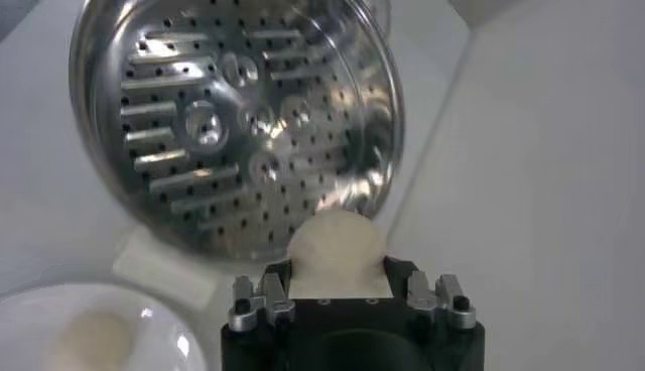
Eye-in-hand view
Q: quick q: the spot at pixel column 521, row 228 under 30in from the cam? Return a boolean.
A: true
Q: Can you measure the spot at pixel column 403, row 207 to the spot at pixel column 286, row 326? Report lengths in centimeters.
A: approximately 50.5cm
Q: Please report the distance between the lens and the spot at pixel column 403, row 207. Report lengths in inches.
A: approximately 24.6in
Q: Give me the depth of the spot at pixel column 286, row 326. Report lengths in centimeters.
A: approximately 14.7cm
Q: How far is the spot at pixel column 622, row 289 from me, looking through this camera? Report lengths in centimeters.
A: approximately 32.4cm
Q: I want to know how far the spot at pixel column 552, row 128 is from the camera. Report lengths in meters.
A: approximately 0.463m
